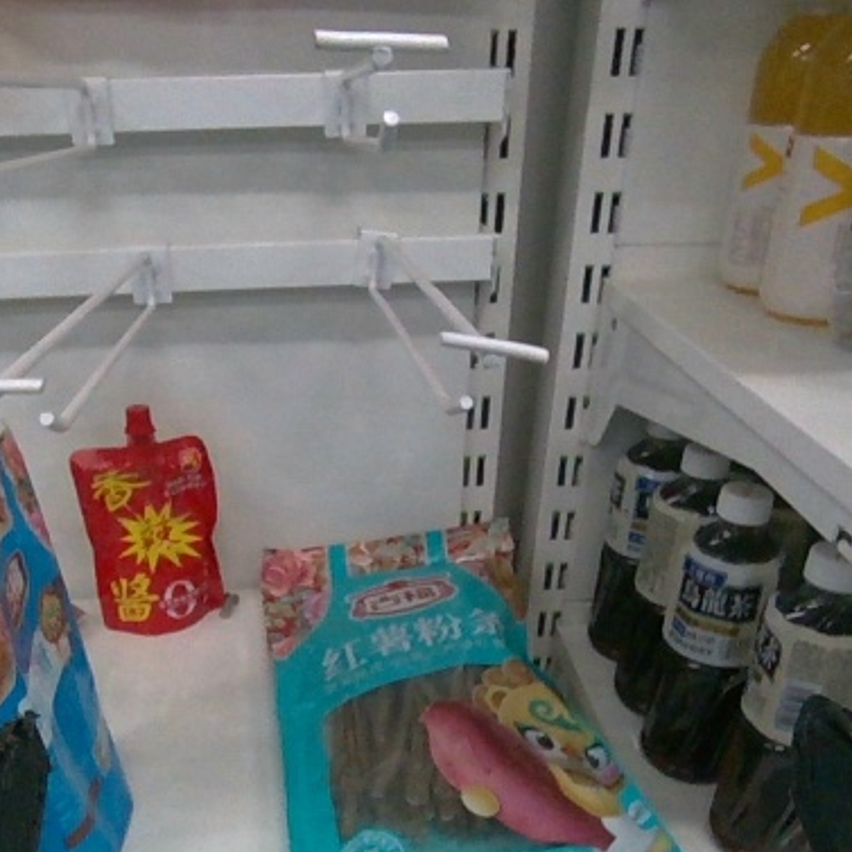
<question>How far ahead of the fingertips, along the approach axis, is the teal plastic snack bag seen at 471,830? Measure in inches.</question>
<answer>~9.8 inches.</answer>
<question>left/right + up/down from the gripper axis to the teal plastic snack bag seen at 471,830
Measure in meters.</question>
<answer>Right 0.065 meters; down 0.285 meters.</answer>
